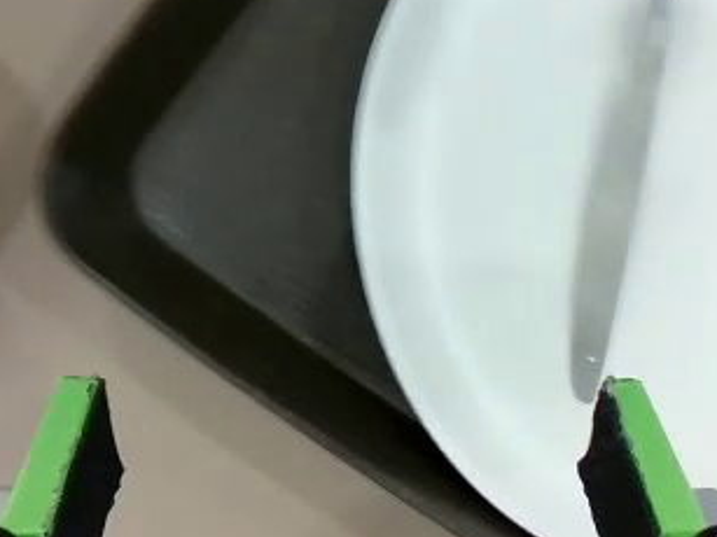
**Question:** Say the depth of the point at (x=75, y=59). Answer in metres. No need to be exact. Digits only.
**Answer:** 0.26

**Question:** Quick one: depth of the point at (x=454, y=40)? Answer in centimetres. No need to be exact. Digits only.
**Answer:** 24

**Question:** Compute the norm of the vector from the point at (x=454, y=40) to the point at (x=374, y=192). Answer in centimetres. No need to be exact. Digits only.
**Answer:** 5

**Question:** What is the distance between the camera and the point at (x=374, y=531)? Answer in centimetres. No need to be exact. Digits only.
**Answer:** 27

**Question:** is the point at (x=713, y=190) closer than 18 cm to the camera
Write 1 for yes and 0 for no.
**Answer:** 0

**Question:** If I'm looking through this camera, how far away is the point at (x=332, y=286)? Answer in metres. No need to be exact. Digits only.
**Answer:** 0.26

